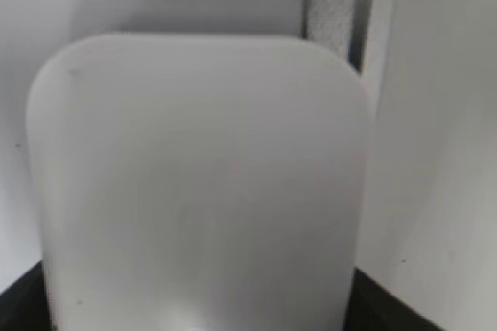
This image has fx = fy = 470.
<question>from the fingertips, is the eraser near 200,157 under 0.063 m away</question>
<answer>yes</answer>
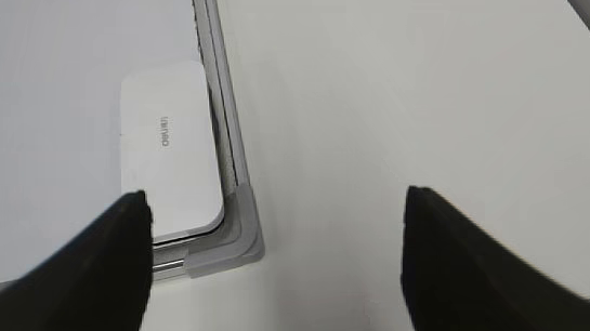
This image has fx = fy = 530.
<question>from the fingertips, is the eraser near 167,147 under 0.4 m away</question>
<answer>yes</answer>
